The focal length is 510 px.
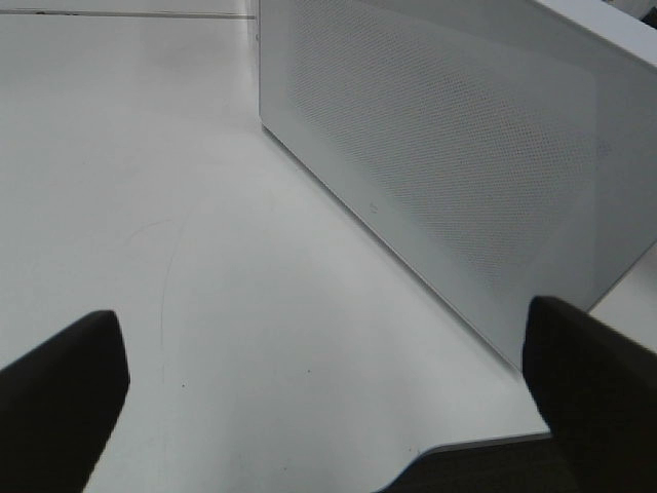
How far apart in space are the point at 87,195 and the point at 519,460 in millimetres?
418

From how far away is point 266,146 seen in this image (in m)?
0.534

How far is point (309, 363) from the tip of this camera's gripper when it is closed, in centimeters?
26.8

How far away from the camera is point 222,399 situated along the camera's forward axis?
356mm

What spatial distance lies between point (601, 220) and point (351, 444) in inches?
8.27

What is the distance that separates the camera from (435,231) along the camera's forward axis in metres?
0.385

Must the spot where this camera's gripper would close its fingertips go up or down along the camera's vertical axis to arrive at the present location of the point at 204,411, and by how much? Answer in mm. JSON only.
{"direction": "down", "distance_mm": 97}

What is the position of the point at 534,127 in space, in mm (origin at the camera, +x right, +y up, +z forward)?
(113, 52, 277)

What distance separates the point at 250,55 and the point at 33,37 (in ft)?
0.895

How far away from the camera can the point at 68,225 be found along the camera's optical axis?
448mm

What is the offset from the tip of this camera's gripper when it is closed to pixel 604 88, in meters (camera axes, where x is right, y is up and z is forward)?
(0.129, 0.095, 0.118)

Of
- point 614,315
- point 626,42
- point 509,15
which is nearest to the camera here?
point 626,42

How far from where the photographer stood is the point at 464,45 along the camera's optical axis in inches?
11.44

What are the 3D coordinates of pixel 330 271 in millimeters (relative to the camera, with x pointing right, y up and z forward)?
(3, -41, 434)

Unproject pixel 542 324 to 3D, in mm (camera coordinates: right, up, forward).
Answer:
(48, -22, 113)

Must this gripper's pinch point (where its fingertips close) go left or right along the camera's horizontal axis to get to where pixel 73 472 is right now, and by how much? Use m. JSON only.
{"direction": "left", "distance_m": 0.049}

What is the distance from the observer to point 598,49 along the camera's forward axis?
0.234m

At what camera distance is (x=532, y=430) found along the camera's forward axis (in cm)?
35.6

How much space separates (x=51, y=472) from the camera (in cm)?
9.1

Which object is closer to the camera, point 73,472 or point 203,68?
point 73,472

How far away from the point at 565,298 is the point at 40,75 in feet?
1.947

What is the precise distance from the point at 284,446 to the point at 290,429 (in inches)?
0.43

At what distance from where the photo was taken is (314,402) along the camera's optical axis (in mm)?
359

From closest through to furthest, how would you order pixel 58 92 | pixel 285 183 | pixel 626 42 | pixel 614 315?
pixel 626 42
pixel 614 315
pixel 285 183
pixel 58 92

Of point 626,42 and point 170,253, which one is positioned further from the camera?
point 170,253

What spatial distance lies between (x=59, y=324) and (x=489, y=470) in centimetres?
32.6

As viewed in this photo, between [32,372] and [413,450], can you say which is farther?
[413,450]
